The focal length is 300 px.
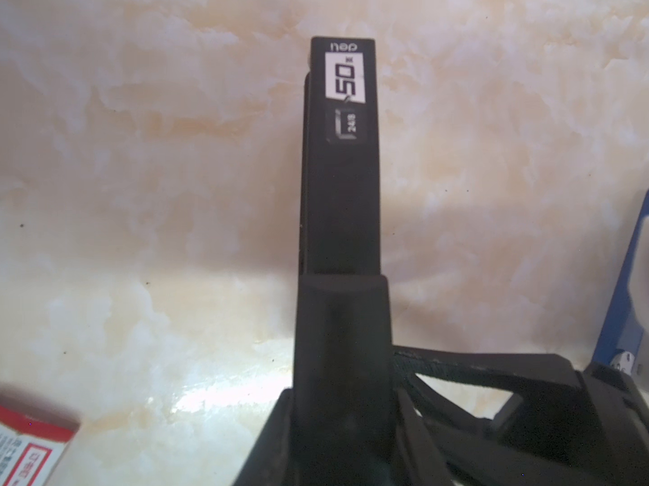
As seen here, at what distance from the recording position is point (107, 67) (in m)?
0.148

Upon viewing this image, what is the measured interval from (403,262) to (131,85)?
16.8 cm

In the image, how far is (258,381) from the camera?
0.175 metres

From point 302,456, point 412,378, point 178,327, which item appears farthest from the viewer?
point 178,327

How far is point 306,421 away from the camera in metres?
0.076

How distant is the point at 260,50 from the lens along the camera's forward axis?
6.30 inches

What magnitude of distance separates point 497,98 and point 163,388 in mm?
254

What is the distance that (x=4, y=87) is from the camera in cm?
14.1

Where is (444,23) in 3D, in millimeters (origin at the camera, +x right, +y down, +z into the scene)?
(74, -126, 177)

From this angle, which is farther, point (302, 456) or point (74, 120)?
point (74, 120)

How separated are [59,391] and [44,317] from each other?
3.5cm

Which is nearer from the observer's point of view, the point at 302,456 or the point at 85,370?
the point at 302,456

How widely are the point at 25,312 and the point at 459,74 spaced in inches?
10.27

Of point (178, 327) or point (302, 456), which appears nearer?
point (302, 456)

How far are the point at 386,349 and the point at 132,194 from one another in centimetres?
14.3

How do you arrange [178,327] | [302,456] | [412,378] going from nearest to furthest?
[302,456], [412,378], [178,327]

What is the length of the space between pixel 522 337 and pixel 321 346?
195mm

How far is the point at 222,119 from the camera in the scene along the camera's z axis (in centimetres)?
15.9

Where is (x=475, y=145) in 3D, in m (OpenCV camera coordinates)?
(0.098, -0.059, 0.188)

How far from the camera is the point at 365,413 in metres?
0.076

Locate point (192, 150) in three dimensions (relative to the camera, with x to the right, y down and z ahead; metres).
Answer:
(-0.067, -0.045, 0.158)

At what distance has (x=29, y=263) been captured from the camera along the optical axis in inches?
5.90

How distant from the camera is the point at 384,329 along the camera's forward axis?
0.259ft
